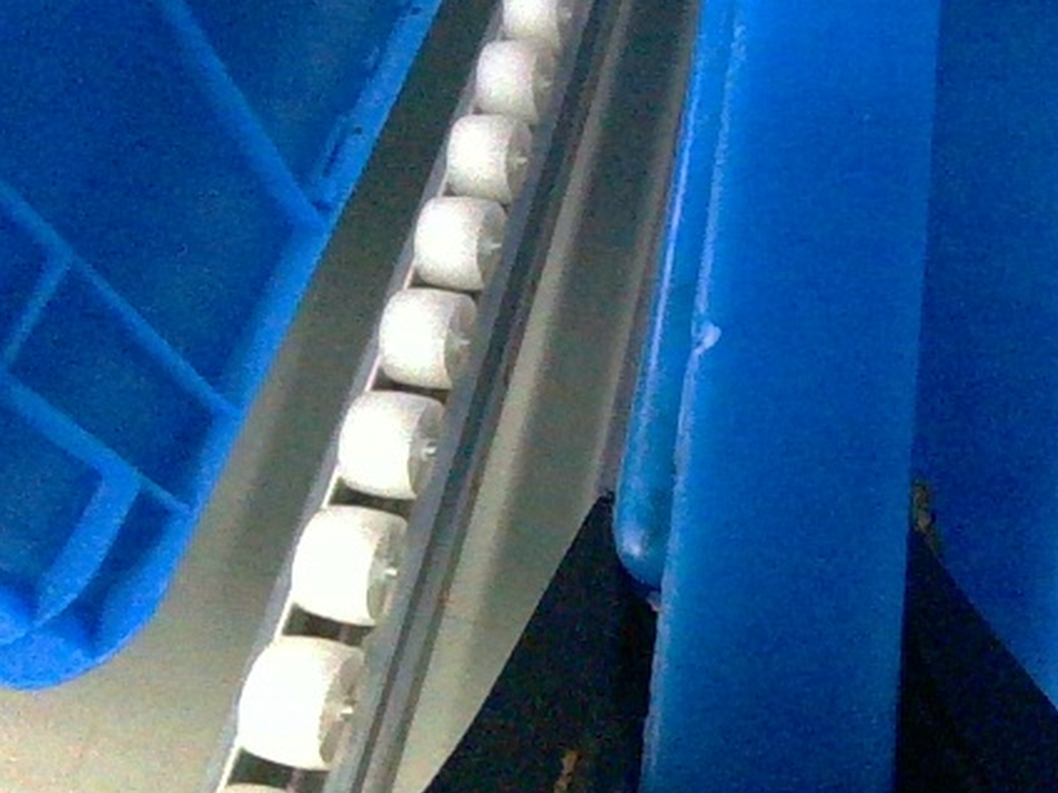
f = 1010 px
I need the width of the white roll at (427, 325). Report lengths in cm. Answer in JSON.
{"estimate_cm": 2.7}
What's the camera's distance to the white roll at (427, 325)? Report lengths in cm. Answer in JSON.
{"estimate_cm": 30.2}
